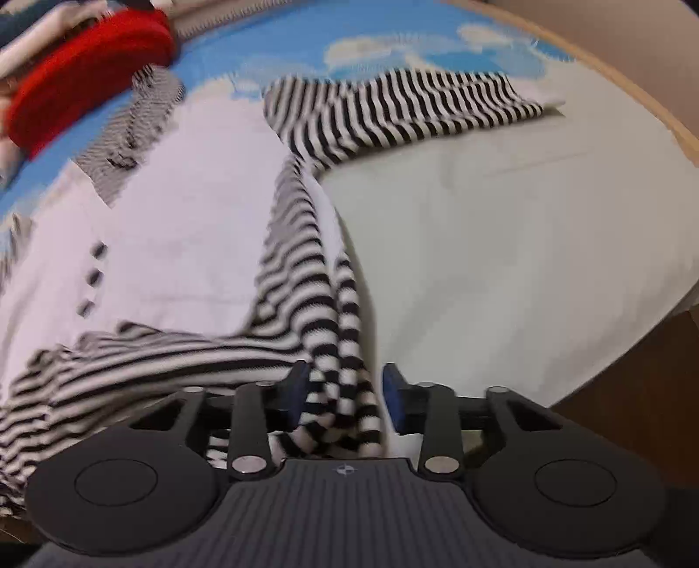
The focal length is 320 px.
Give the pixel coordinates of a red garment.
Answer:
(88, 65)

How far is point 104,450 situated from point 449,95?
0.456m

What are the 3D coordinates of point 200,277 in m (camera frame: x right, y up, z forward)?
(-0.127, 0.013, 0.270)

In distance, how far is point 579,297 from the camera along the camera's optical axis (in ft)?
0.744

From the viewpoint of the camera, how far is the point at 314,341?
0.685 ft

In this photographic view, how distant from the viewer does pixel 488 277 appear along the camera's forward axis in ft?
0.802

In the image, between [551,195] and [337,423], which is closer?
[337,423]

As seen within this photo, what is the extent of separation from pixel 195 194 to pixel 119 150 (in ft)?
0.920

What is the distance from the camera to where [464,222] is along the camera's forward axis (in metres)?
0.270

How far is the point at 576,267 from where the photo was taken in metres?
0.240

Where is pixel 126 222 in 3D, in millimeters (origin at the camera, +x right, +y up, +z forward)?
(-269, 87, 335)

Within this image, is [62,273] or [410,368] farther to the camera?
[62,273]

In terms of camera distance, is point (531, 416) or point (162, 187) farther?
point (162, 187)

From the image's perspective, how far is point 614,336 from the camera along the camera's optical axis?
20.6cm

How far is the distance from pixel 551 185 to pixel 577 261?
0.315ft

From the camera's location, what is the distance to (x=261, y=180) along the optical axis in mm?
326

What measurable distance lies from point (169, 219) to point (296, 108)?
0.698 feet

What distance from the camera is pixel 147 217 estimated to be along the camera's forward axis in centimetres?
32.9
